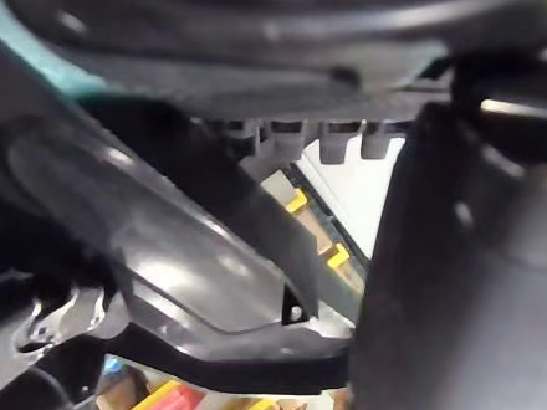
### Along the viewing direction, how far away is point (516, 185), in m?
It's 0.04 m away.

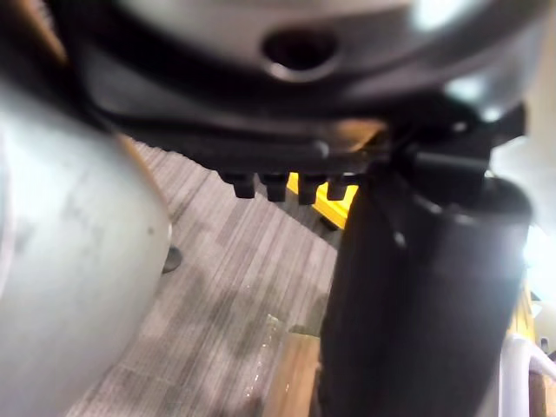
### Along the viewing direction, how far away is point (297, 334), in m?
It's 0.72 m away.

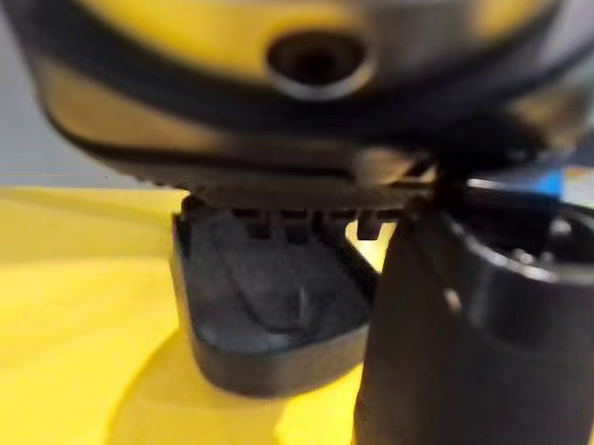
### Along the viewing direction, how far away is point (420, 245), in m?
It's 0.06 m away.

